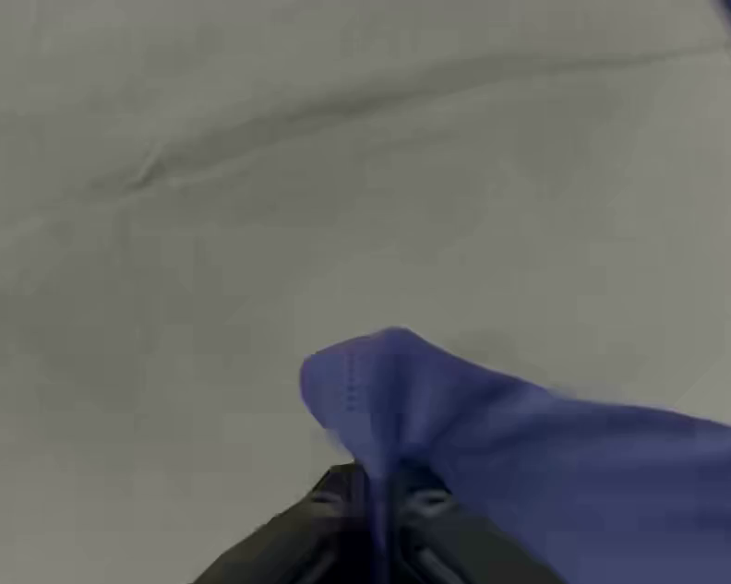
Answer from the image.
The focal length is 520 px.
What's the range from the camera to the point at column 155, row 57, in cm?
17.2 cm

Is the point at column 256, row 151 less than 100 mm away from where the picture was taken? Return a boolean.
false

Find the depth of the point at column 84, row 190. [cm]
15.2 cm

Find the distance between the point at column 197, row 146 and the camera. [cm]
15.7 cm

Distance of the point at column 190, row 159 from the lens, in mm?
155 mm

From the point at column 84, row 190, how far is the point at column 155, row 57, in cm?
5.9 cm

